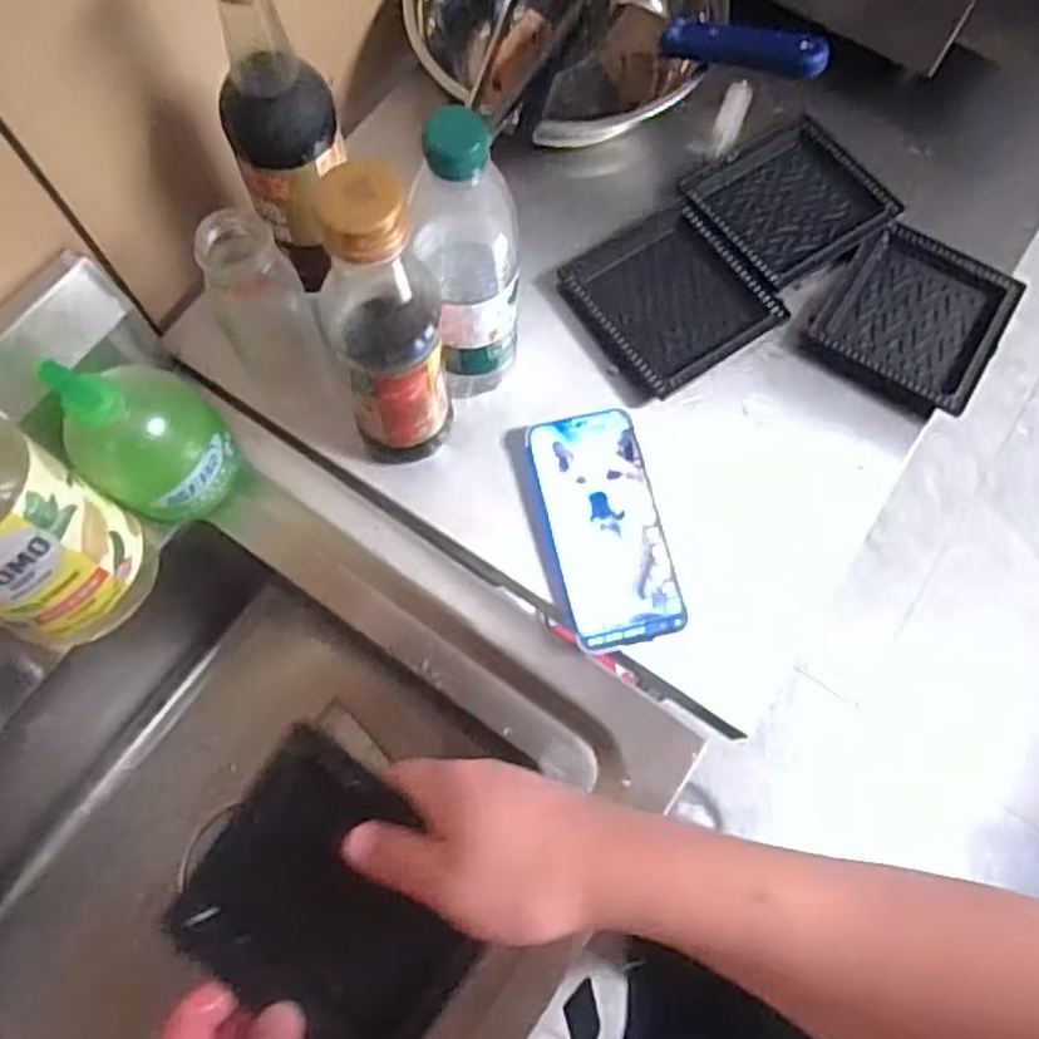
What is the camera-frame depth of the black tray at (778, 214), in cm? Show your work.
Opposite edges: (727, 243), (853, 157)
Actual span across the line of sight ≈ 12.2 cm
Apparent span = sqrt((853 - 727)^2 + (243 - 157)^2) = 153 px
Focal length ≈ 840 px
Depth = focal length * actual span / apparent span = 840 * 12.2 / 153 = 67.0 cm
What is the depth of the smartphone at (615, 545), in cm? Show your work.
Opposite edges: (573, 415), (638, 643)
Actual span across the line of sight ≈ 16.3 cm
Apparent span = sqrt((638 - 573)^2 + (643 - 415)^2) = 237 px
Depth = focal length * actual span / apparent span = 840 * 16.3 / 237 = 57.8 cm
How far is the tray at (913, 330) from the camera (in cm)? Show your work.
Opposite edges: (827, 294), (982, 374)
Actual span across the line of sight ≈ 13.4 cm
Apparent span = sqrt((982 - 827)^2 + (374 - 294)^2) = 174 px
Depth = focal length * actual span / apparent span = 840 * 13.4 / 174 = 64.7 cm
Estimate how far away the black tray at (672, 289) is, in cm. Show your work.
Opposite edges: (595, 341), (732, 253)
Actual span across the line of sight ≈ 12.5 cm
Apparent span = sqrt((732 - 595)^2 + (341 - 253)^2) = 163 px
Depth = focal length * actual span / apparent span = 840 * 12.5 / 163 = 64.4 cm
